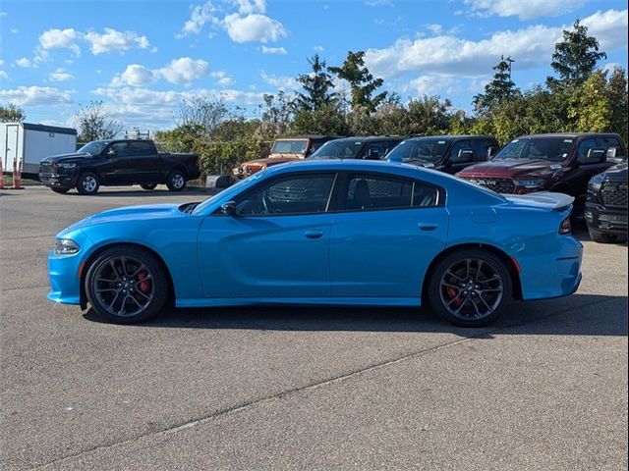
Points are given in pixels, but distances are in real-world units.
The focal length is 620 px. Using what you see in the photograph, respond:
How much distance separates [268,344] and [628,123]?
12.0 ft

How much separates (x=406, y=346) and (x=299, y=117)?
27601 mm

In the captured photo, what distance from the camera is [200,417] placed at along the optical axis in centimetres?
376

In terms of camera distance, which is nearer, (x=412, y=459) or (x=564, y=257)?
(x=412, y=459)

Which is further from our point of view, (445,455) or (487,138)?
(487,138)

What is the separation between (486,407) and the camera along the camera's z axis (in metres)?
3.89

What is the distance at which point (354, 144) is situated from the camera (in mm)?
16312

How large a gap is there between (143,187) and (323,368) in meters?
19.9

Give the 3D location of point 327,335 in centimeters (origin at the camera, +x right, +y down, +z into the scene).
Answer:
(11, 86, 536)

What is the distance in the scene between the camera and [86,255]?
5555 millimetres

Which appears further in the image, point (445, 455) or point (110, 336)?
point (110, 336)

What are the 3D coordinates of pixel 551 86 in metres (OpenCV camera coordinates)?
(8.35, -5.24, 21.88)

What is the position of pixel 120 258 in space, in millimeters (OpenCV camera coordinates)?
(-1736, 207, 5559)

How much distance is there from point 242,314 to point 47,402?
7.36ft

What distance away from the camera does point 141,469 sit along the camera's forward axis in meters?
3.19

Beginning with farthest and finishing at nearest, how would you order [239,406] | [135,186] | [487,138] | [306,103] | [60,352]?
[306,103] > [135,186] > [487,138] > [60,352] > [239,406]

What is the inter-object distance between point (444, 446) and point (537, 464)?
1.57ft

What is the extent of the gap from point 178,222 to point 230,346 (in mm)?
1272

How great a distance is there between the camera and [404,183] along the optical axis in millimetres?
5695

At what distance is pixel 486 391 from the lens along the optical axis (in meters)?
4.16

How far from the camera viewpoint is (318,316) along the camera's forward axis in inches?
233

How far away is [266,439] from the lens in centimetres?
350

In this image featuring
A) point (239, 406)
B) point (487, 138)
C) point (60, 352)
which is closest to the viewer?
point (239, 406)
